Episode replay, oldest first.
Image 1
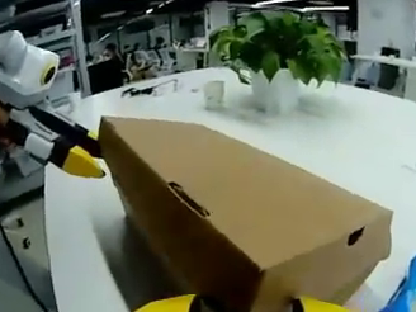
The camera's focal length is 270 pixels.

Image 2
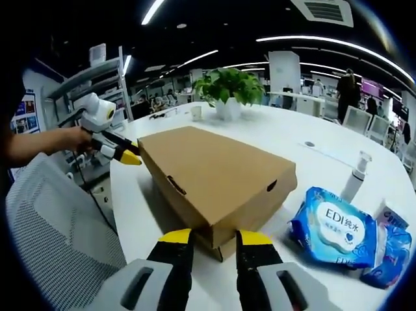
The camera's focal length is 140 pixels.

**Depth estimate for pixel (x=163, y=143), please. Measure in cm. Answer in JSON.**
{"estimate_cm": 25.5}

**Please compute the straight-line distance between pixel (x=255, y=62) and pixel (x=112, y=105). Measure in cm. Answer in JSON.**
{"estimate_cm": 649.5}

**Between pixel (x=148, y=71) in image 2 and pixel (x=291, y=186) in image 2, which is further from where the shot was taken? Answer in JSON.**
{"estimate": "pixel (x=148, y=71) in image 2"}

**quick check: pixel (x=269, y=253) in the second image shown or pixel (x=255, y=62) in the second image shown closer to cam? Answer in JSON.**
{"estimate": "pixel (x=269, y=253) in the second image shown"}

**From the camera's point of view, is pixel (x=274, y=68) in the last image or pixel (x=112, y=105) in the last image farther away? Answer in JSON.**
{"estimate": "pixel (x=274, y=68) in the last image"}

